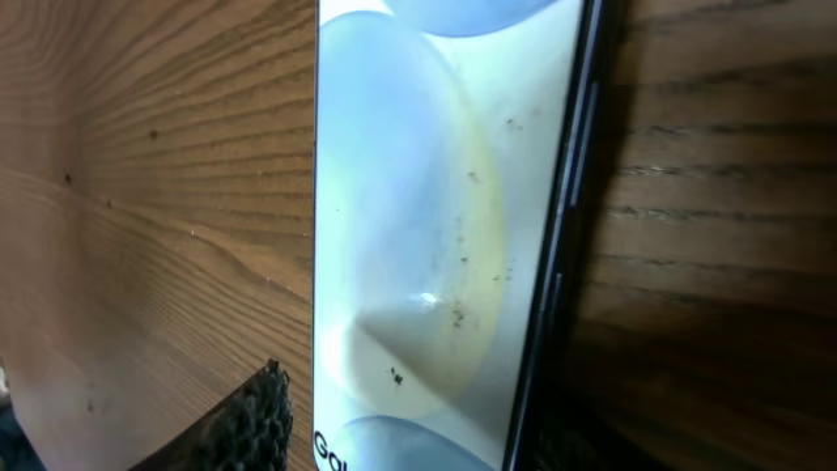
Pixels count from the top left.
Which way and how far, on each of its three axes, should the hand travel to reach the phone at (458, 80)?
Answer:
Right: 0.9 cm, up: 6.4 cm and forward: 1.8 cm
